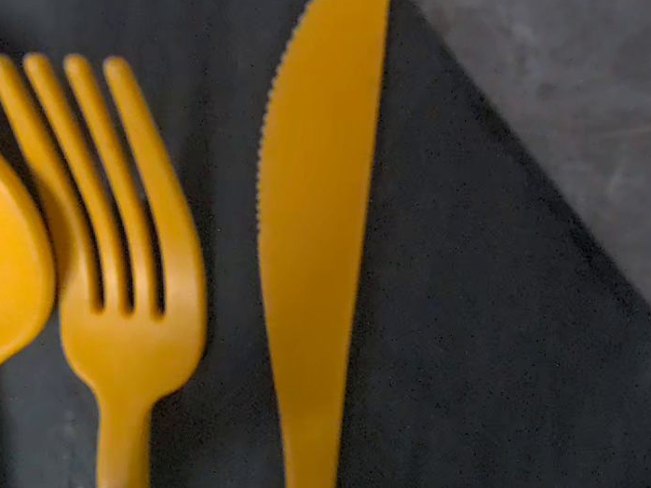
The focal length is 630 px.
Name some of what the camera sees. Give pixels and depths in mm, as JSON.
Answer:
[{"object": "paper napkin", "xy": [497, 427], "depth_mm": 89}]

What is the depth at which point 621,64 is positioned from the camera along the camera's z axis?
3.04 inches

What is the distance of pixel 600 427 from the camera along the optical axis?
0.088 meters

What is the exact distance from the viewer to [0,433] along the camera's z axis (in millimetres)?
101

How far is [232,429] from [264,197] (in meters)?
0.036

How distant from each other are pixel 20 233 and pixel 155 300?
0.020 meters

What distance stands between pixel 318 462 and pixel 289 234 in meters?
0.032

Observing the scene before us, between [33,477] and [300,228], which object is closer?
[300,228]

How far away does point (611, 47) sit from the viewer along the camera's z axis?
7.7cm

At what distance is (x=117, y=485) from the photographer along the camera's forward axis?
9.4 centimetres

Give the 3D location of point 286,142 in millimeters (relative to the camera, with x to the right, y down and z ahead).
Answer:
(-5, -12, 79)

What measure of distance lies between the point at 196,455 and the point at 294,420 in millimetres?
19

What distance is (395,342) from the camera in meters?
0.088

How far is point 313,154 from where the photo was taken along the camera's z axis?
3.11 inches

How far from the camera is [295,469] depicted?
91 millimetres

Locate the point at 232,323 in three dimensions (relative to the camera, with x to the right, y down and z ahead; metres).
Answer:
(-0.014, 0.011, 0.090)

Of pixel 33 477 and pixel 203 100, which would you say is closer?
pixel 203 100
